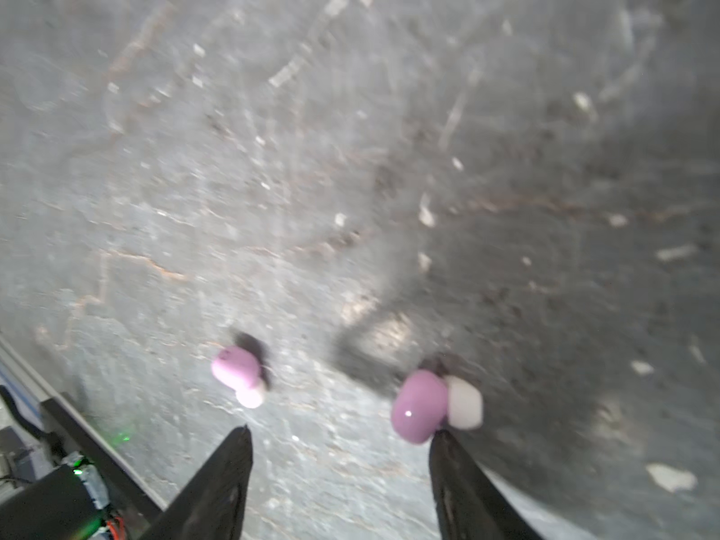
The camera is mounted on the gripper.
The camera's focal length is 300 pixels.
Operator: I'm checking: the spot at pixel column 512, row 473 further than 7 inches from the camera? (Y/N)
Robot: N
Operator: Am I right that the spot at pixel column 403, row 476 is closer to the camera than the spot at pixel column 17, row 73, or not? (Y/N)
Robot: Y
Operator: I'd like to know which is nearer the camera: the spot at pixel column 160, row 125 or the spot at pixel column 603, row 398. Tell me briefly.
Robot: The spot at pixel column 603, row 398.
